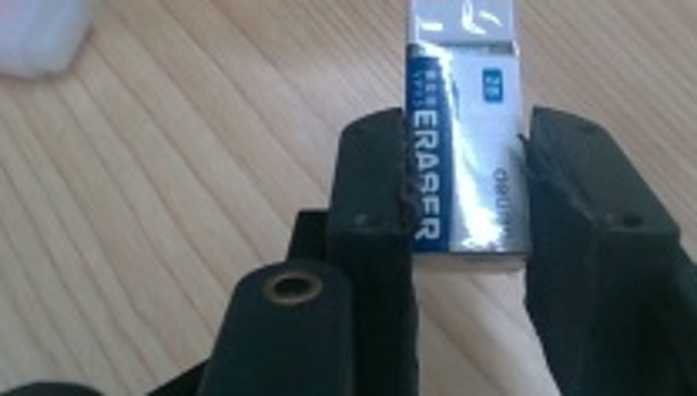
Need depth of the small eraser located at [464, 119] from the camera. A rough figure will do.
91 mm or so.
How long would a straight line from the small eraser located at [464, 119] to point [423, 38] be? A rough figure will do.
roughly 12 mm
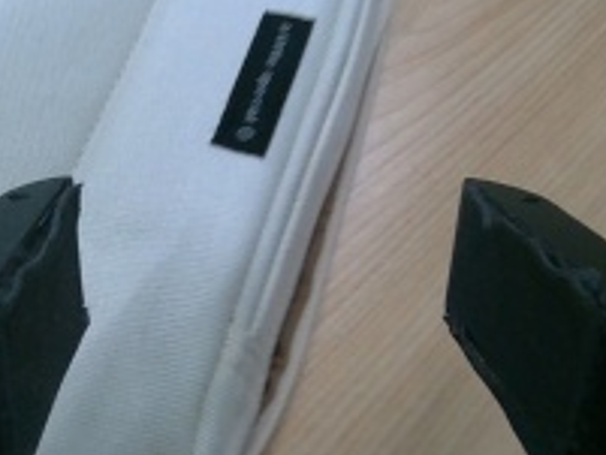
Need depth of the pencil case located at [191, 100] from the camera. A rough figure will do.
200 mm or so.
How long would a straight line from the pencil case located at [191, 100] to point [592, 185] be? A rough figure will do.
roughly 125 mm
